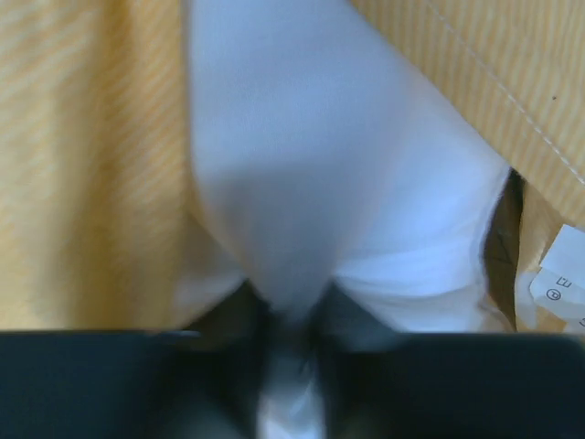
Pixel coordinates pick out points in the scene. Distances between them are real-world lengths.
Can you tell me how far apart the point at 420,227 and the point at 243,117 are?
2.70 inches

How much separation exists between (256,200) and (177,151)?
0.083 feet

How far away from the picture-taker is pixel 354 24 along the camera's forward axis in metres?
0.092

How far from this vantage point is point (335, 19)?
0.299 ft

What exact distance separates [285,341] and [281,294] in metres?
0.013

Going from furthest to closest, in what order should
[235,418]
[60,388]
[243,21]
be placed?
[243,21], [235,418], [60,388]

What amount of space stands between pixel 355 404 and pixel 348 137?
7.2 cm

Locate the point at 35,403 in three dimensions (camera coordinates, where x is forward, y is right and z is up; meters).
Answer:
(0.029, -0.021, -0.015)

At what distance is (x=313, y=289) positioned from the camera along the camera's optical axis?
0.342ft

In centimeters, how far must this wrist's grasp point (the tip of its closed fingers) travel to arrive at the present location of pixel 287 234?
4.7

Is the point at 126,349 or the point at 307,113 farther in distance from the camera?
the point at 307,113

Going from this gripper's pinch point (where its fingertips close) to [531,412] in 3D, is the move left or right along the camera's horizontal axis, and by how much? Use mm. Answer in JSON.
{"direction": "right", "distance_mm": 21}

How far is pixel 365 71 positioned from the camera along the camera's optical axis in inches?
3.80

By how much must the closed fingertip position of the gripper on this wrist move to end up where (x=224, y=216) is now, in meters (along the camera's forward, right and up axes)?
(-0.046, -0.018, 0.019)

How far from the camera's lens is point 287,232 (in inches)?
4.11

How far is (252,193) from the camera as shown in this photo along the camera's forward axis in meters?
0.101

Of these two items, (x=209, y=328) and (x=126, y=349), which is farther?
(x=209, y=328)

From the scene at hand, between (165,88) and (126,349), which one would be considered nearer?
(126,349)

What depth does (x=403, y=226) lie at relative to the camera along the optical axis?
120 mm

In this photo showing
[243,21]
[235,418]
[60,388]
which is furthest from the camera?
[243,21]

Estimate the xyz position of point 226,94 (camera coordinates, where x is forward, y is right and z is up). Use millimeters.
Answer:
(95, -18, 34)

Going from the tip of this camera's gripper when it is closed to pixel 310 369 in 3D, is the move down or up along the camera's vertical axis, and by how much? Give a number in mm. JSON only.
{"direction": "down", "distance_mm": 26}

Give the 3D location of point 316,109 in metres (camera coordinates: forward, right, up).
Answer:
(0.098, 0.007, 0.031)

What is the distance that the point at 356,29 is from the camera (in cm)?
9.3

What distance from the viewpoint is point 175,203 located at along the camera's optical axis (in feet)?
0.334
